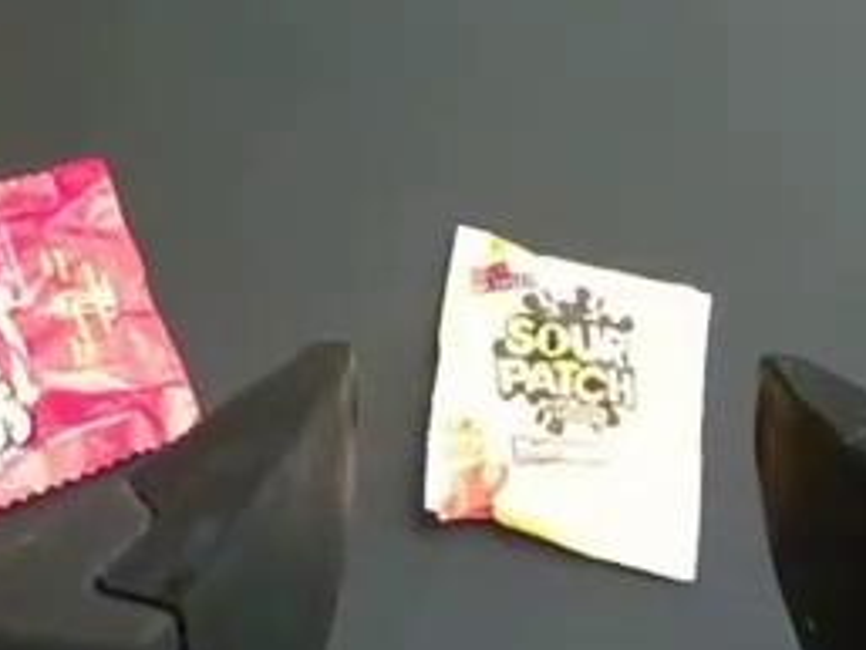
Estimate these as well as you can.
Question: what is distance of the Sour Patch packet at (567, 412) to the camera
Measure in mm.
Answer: Roughly 285 millimetres.

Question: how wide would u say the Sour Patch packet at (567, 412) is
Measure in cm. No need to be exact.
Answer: 7 centimetres

